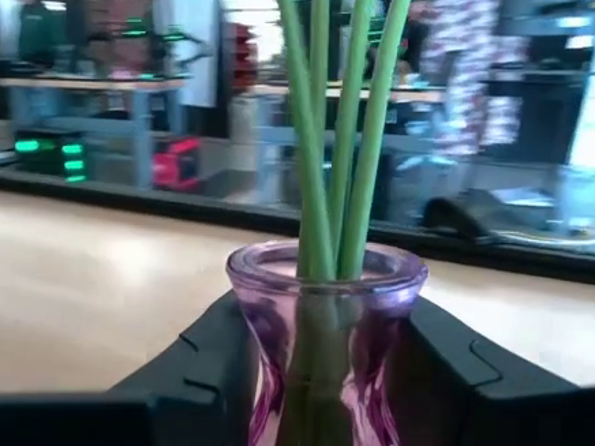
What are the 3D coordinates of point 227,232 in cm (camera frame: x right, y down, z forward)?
(-6.5, 0.9, 40.4)

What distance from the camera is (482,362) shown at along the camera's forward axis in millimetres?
65

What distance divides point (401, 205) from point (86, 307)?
9.619 ft

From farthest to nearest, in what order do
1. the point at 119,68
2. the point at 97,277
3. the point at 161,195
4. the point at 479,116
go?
1. the point at 119,68
2. the point at 479,116
3. the point at 161,195
4. the point at 97,277

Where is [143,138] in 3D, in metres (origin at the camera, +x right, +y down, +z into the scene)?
(-1.134, -0.624, 3.187)

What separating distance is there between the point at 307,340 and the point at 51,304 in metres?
0.25

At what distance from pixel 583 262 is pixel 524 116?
3.00 meters

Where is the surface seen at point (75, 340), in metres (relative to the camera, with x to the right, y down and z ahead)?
(-0.126, 0.066, 0.242)

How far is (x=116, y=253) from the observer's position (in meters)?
0.35

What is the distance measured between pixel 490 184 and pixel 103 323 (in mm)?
3276

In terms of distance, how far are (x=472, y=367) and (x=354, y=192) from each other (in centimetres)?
4.5

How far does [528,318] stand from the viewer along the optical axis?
0.29 metres

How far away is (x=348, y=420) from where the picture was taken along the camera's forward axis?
88 millimetres

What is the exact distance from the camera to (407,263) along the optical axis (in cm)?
10.1

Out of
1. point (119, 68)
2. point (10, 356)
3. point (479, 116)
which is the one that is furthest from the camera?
point (119, 68)

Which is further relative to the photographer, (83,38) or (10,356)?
(83,38)

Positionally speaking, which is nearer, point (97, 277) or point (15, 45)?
point (97, 277)

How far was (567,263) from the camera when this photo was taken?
0.35 m

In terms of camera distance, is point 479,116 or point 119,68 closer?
point 479,116

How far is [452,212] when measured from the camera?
39.4 cm

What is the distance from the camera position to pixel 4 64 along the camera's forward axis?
10.422 ft

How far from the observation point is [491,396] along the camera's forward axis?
0.189 ft

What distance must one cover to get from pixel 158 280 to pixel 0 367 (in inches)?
4.48
